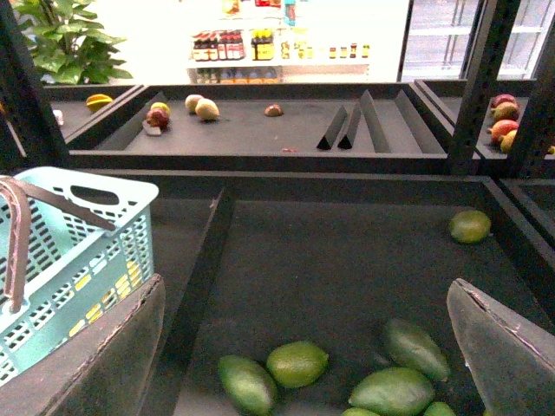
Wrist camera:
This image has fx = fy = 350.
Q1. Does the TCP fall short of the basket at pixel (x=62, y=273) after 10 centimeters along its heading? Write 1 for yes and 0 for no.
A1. 1

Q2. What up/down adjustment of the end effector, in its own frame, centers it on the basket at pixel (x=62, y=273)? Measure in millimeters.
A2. 175 millimeters down.

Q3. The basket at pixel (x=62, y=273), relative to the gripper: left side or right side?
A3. Left.

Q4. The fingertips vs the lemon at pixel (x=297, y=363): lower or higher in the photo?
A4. Higher.

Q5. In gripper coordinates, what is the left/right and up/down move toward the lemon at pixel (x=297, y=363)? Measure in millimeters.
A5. 18 millimeters right, 340 millimeters down.

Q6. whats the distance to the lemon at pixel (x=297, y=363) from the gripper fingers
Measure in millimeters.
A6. 408 millimeters.

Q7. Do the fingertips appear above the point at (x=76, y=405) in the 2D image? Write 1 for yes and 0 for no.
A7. 1.

